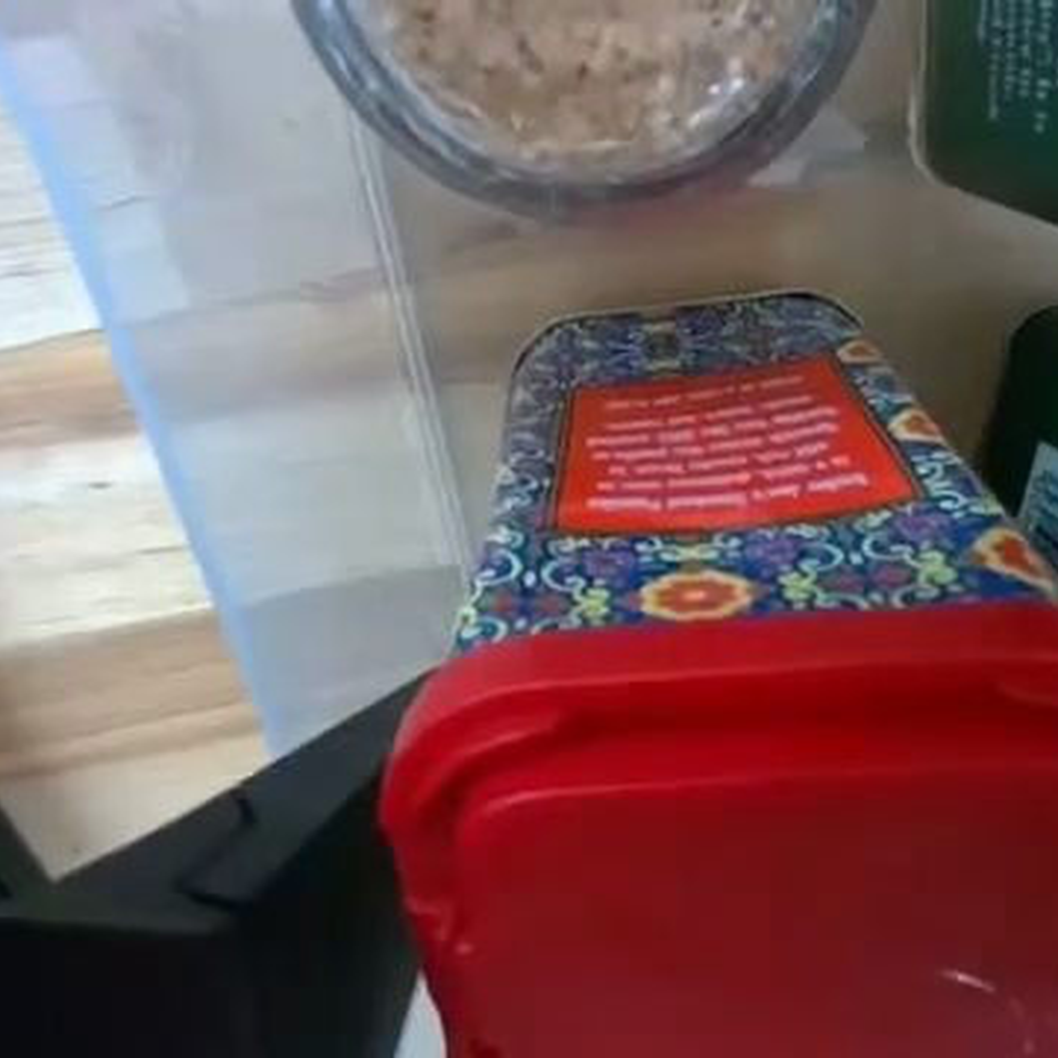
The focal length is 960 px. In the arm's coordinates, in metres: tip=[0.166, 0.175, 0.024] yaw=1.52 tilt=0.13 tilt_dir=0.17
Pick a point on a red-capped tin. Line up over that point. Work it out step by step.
Red-capped tin: at (777, 677)
Where the gripper would land: (697, 546)
Error right in the image ≈ -0.002 m
Error up in the image ≈ 0.034 m, after correcting for the viewing angle (in raw pixels, the point is below the landing spot)
Image right, in the arm's axes = (cos(yaw), sin(yaw)) = (cos(1.52), sin(1.52)) = (0.051, 0.999)
Image up, in the arm's axes = (-sin(yaw), cos(yaw)) = (-0.999, 0.051)
Move = error right × image right + error up × image up = -0.002 × (0.051, 0.999) + 0.034 × (-0.999, 0.051) = (-0.034, 0.000) m
Target = tip + move = (0.166, 0.175) + (-0.034, 0.000) = (0.132, 0.175) m
Distance to move = √((-0.034)² + 0.000²) = 0.034 m
Lined up to begin with (within 0.02 m)? 0.034 ≥ 0.02, so no
